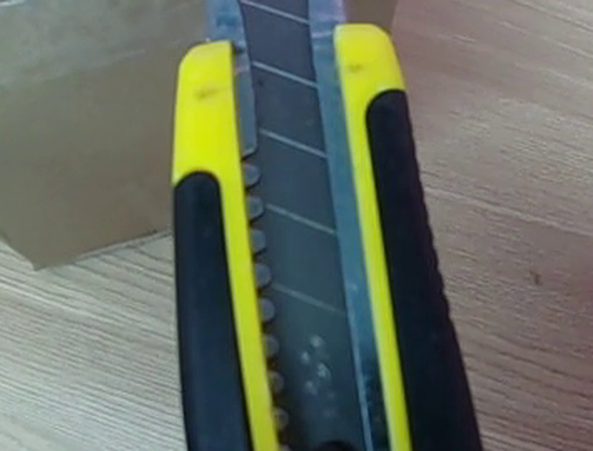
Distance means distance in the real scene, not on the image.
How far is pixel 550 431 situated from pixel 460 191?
9.5cm

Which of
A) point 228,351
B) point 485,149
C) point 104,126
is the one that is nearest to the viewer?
point 228,351

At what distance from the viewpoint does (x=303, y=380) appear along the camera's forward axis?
0.075 meters

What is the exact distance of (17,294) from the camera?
25.5cm

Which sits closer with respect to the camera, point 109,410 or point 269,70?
point 269,70

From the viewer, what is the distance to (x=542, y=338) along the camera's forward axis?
24.1 centimetres

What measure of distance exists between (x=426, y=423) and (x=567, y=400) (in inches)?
7.46

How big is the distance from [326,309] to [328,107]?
0.081 feet

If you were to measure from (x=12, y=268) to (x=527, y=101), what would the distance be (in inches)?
8.46

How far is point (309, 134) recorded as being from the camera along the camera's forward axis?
0.274 ft

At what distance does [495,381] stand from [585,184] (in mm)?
86

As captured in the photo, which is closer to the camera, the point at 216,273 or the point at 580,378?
the point at 216,273

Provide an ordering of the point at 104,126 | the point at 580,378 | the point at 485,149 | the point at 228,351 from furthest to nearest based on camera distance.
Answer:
the point at 485,149 → the point at 580,378 → the point at 104,126 → the point at 228,351

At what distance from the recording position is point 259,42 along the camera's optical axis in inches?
3.51

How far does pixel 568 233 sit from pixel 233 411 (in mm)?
212

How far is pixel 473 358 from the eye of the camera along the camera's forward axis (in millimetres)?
241

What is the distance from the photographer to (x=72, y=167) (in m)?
0.190

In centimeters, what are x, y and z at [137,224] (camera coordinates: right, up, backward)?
(-5.5, 0.1, -24.1)

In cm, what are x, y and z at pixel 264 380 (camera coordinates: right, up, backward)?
(-0.3, -1.6, -7.3)

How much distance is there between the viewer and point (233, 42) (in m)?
0.089

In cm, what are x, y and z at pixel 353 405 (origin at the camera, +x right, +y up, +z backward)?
(0.6, -1.9, -7.3)

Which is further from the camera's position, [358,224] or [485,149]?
[485,149]

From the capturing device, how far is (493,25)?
0.921 ft
